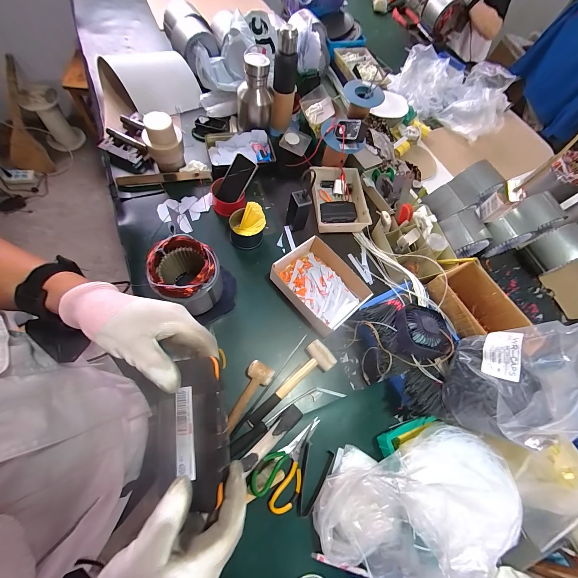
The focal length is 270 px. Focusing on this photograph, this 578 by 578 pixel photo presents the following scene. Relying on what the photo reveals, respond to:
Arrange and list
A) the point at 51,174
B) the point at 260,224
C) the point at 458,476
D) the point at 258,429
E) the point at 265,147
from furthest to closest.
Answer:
the point at 51,174
the point at 265,147
the point at 260,224
the point at 258,429
the point at 458,476

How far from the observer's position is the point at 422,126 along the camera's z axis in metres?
1.125

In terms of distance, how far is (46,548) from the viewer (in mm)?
236

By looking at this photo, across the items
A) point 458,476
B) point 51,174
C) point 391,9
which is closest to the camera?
point 458,476

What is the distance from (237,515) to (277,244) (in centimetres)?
71.7

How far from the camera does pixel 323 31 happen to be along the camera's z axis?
1122mm

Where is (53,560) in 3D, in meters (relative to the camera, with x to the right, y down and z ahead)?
(-0.267, 0.308, 0.307)

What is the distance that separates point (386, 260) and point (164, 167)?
2.544 feet

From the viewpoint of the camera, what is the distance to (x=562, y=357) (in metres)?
0.476

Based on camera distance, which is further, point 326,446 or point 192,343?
point 326,446

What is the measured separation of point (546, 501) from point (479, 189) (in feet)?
2.780

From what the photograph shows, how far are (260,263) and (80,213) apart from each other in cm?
167.4

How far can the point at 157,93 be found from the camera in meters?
1.010

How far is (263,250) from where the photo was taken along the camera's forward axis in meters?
0.837

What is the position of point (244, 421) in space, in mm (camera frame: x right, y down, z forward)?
(-106, 316, 647)

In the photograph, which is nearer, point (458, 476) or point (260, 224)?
point (458, 476)

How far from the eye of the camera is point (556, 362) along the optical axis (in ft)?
1.633

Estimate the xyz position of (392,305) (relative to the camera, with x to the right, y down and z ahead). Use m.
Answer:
(0.272, 0.044, 0.708)

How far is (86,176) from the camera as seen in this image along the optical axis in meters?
1.744

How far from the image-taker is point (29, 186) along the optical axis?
1752 millimetres

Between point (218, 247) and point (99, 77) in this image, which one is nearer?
point (218, 247)

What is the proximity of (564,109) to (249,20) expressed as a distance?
2.279 metres

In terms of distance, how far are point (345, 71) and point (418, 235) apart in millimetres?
895
